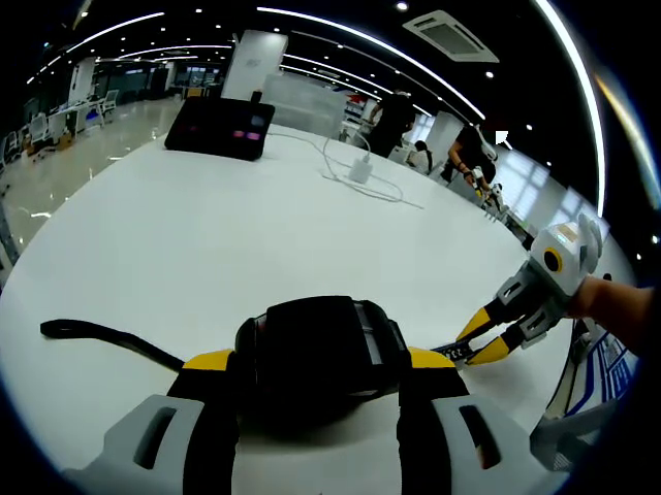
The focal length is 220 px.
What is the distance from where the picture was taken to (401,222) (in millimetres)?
427

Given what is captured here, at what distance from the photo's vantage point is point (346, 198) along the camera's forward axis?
0.420 metres

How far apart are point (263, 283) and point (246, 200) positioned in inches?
6.01

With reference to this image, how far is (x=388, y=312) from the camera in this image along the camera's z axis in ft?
0.717

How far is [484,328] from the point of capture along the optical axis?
181 mm

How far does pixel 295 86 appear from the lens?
0.879m

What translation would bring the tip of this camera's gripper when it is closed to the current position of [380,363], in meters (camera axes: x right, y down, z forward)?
(0.019, -0.014, -0.039)

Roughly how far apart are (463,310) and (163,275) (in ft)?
1.210

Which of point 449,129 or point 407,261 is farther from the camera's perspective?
point 449,129

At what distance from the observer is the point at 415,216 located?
496 mm

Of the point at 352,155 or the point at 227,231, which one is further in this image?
the point at 352,155

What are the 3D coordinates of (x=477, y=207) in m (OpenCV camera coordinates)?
(1.083, -0.298, 1.252)

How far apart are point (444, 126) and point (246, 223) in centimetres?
675.1

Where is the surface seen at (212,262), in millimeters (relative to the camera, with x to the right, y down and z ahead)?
(-108, 12, 192)

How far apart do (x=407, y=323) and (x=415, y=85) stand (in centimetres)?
662.6

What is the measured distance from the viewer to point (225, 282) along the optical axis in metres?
0.181

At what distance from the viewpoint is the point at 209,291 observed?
0.167 metres

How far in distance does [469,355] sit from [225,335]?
237 mm

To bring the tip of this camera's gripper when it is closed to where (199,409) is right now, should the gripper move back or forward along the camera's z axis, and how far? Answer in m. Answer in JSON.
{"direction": "back", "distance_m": 0.065}

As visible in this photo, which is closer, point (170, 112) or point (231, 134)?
point (231, 134)

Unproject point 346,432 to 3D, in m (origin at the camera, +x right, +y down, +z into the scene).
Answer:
(0.015, 0.128, 0.113)

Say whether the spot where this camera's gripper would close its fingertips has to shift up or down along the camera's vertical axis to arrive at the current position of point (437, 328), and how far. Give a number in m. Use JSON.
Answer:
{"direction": "down", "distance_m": 0.034}

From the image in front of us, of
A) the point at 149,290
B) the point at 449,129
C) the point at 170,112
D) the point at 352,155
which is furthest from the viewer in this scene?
the point at 449,129

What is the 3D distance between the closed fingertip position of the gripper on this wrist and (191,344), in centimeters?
10.1

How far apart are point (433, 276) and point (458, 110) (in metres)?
6.250

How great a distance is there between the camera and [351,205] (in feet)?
1.312

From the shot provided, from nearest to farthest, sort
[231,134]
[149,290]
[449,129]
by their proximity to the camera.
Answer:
[149,290] → [231,134] → [449,129]
